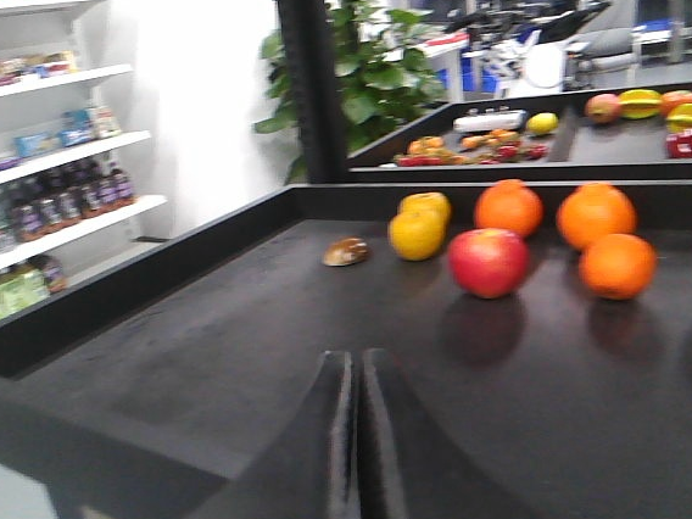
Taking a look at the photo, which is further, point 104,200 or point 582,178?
point 104,200

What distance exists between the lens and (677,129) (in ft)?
4.260

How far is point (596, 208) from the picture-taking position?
810 millimetres

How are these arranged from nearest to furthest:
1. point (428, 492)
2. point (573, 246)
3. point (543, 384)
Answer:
point (428, 492), point (543, 384), point (573, 246)

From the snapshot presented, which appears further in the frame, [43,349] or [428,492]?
[43,349]

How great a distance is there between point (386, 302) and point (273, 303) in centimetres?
16.7

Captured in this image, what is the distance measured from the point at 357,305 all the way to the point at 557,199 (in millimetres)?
380

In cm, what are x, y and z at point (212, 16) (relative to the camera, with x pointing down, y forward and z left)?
(-104.9, 259.3, 57.4)

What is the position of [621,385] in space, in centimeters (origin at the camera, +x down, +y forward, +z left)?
(11.7, 56.3, -25.6)

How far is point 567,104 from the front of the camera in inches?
64.13

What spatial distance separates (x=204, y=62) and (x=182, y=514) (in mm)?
2407

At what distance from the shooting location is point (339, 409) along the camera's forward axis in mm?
92

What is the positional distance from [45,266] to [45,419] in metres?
2.176

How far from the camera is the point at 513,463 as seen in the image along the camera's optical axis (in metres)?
0.494

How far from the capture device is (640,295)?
2.342 ft

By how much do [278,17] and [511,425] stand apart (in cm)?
88.8

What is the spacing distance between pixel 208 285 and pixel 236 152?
1.931 metres

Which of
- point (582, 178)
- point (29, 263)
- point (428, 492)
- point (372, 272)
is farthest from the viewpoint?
point (29, 263)

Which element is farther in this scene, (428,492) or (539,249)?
(539,249)

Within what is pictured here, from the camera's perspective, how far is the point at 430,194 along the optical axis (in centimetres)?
102.1

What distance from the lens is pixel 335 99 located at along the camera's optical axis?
3.880 ft

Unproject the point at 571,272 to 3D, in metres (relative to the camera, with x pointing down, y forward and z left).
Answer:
(0.017, 0.804, -0.302)

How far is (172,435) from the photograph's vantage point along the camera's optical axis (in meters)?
0.492
